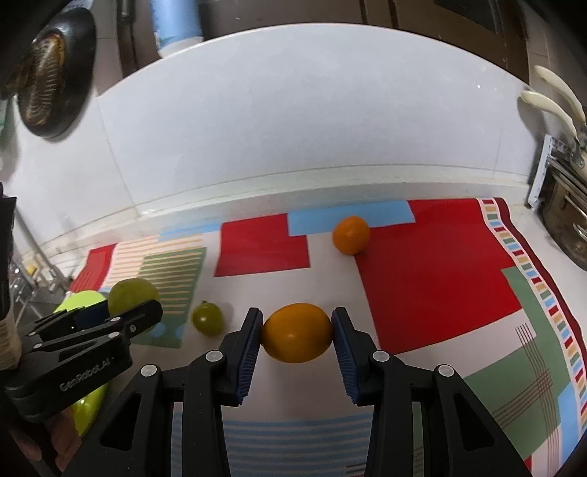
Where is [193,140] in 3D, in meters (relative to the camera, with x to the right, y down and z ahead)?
(-0.126, -0.137, 0.232)

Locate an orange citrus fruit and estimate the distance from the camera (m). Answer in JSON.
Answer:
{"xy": [296, 332], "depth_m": 0.099}

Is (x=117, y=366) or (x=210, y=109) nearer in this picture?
(x=117, y=366)

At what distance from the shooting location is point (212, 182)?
0.900ft

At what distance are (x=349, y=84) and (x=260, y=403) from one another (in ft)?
1.037

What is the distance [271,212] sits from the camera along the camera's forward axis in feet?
0.941

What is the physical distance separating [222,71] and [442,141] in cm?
29.3

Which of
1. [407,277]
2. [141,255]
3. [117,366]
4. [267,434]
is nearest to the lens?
[117,366]

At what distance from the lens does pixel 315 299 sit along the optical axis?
203 mm

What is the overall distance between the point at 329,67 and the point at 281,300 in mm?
251

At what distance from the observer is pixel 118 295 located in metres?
0.137

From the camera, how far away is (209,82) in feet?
0.609

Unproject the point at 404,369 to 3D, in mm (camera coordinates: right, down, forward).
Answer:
(36, 39, 63)

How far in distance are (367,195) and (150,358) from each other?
0.310 meters

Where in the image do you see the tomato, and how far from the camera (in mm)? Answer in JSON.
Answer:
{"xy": [207, 317], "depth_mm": 174}

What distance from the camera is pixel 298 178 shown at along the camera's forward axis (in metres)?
0.275

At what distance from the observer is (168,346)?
17.5 cm

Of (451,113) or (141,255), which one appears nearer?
(451,113)

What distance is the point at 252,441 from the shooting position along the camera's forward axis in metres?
0.114

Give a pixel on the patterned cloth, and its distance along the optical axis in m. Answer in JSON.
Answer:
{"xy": [440, 263], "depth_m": 0.207}

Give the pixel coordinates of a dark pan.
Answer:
(51, 73)
